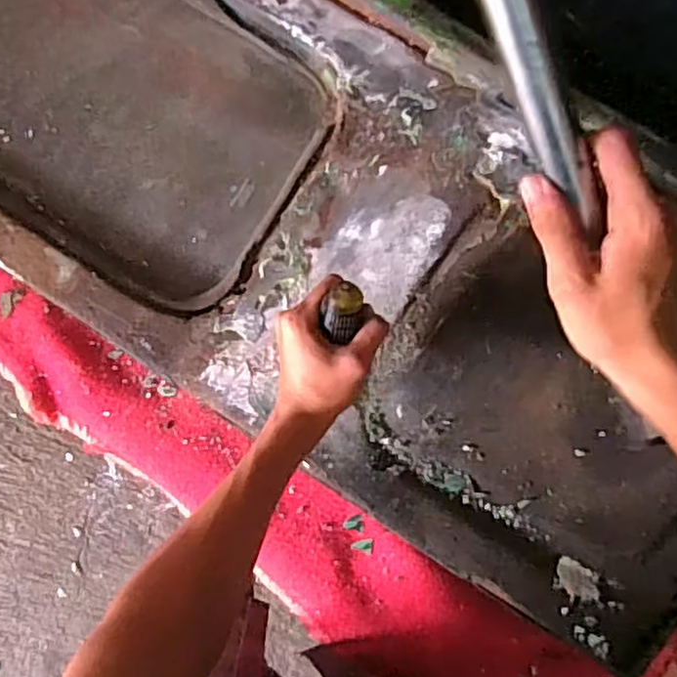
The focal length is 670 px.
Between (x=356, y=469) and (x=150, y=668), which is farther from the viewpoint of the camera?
(x=356, y=469)

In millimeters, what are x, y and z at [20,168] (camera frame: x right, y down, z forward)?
(-299, -158, 592)

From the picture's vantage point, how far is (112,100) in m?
0.612

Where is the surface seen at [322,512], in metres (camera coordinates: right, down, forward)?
(-0.020, 0.172, 0.650)

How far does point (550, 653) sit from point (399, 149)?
0.484m

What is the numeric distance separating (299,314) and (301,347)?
0.96 inches

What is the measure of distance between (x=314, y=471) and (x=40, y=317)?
1.025ft

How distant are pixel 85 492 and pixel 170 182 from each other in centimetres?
88.8

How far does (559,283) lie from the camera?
0.391 meters

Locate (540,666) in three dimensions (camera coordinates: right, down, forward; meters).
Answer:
(0.184, 0.313, 0.654)

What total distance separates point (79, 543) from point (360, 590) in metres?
0.852

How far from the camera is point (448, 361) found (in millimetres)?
608

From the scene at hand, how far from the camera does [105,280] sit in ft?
1.932

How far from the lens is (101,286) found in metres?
0.587

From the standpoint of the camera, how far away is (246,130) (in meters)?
0.616

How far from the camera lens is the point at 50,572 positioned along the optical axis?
1.257m

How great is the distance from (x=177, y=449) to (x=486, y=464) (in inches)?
11.29

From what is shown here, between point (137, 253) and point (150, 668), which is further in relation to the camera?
point (137, 253)

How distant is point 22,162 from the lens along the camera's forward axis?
1.945 feet

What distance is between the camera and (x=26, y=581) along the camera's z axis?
4.111ft

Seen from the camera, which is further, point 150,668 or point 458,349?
point 458,349
